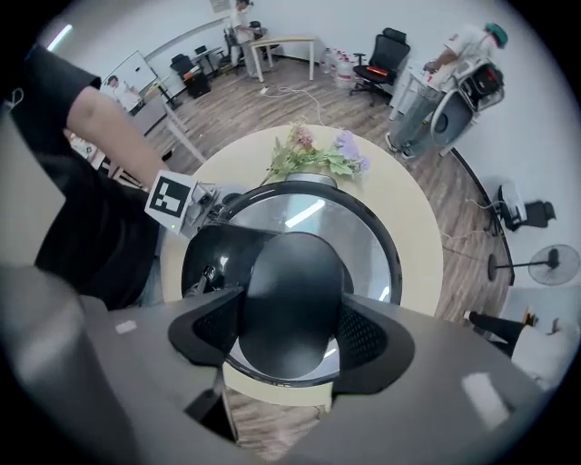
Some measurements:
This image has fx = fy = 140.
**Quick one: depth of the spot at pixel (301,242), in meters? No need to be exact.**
0.08 meters

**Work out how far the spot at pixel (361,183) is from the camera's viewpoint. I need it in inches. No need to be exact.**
16 inches

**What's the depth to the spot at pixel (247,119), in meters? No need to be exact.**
1.62 meters

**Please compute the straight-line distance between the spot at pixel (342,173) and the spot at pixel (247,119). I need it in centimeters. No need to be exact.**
202 centimeters

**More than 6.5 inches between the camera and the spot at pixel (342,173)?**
yes

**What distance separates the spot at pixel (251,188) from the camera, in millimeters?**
431 millimeters

